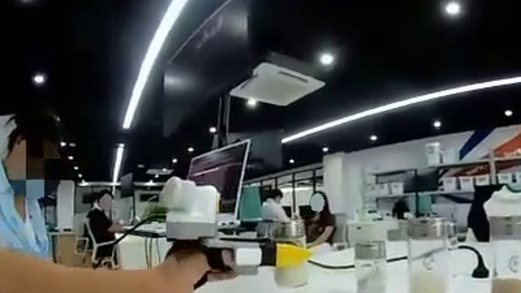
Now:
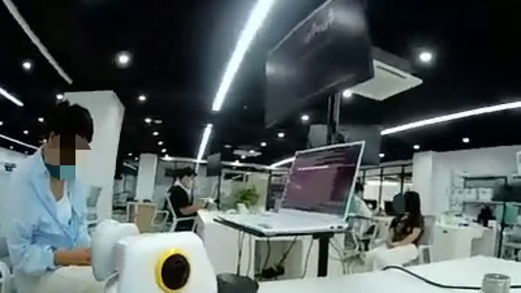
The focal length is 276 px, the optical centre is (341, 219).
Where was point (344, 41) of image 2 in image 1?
[230, 43]
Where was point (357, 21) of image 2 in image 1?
[241, 23]
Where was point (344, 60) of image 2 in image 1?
[230, 62]
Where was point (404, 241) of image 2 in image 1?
[317, 241]
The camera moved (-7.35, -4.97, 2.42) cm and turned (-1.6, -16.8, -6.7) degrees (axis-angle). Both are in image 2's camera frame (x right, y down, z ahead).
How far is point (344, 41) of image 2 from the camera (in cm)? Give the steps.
Same point in image 1: (230, 43)
Lens distortion: too large to triangulate
Estimated depth ≈ 64.4 cm
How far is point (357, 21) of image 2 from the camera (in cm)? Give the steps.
Same point in image 1: (241, 23)
Lens distortion: too large to triangulate
Estimated depth ≈ 59.5 cm
